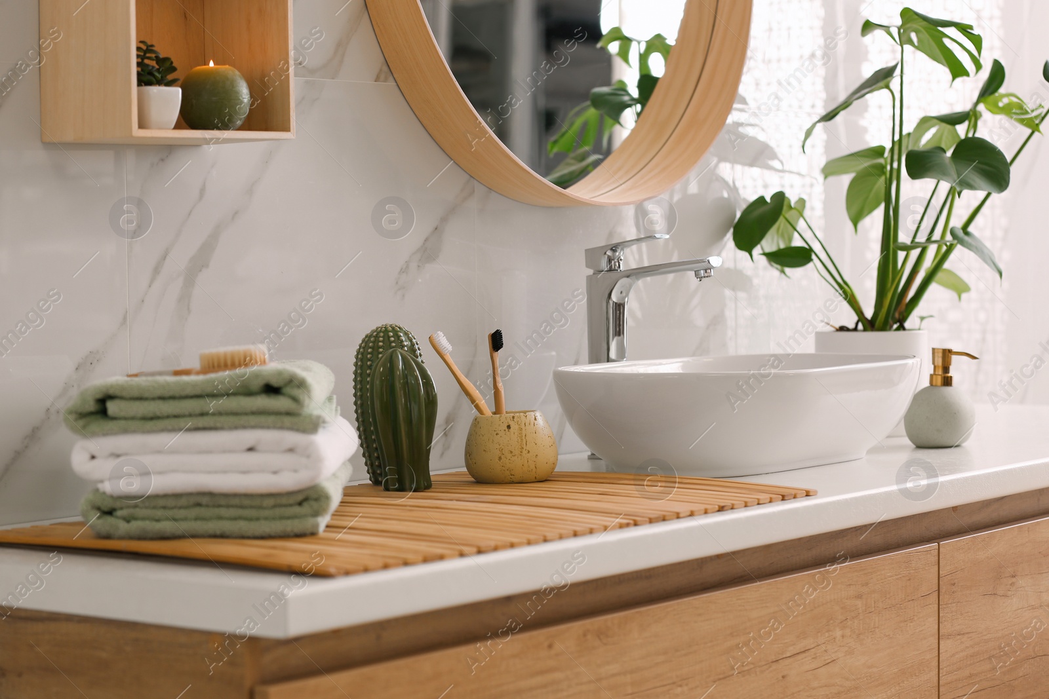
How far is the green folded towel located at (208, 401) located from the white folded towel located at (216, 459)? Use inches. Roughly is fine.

approx. 2 inches

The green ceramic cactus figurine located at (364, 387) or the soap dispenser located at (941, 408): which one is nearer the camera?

the green ceramic cactus figurine

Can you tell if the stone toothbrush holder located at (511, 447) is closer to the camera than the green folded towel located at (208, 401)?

no

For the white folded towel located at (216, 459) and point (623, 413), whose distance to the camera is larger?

point (623, 413)

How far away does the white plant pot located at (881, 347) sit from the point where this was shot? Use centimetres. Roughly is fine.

approx. 242 centimetres

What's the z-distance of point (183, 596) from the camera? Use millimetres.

approx. 1493 millimetres

